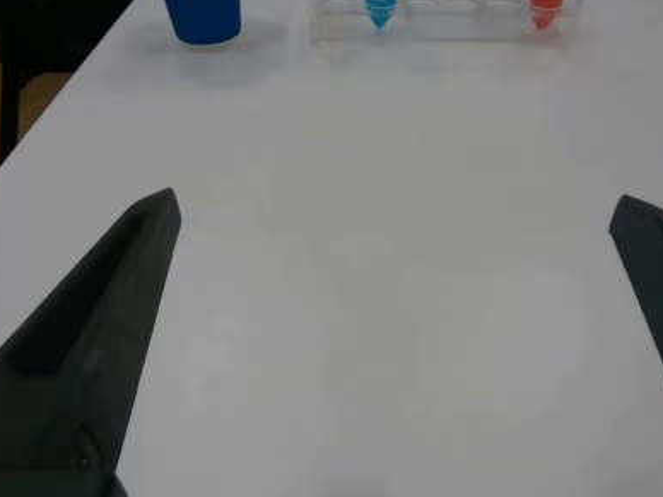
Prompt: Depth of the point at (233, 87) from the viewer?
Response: 446 millimetres

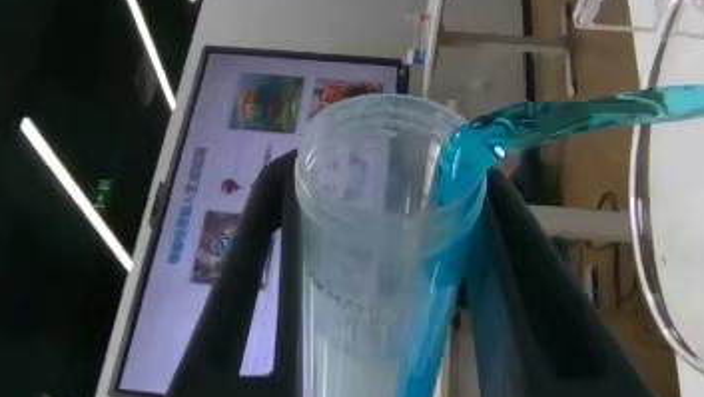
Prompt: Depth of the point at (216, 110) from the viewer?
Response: 3366 millimetres

